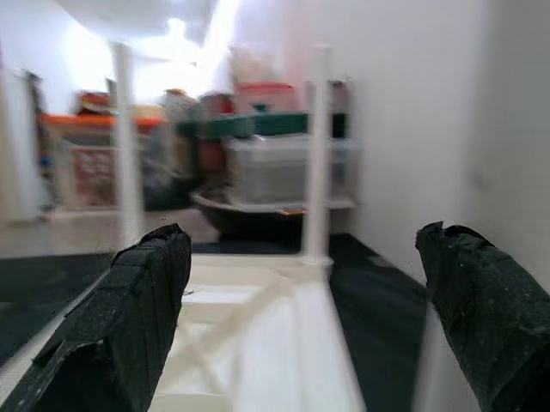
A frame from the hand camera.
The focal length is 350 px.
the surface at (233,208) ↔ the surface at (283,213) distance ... 0.112 m
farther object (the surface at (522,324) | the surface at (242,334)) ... the surface at (242,334)
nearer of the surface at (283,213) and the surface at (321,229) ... the surface at (321,229)
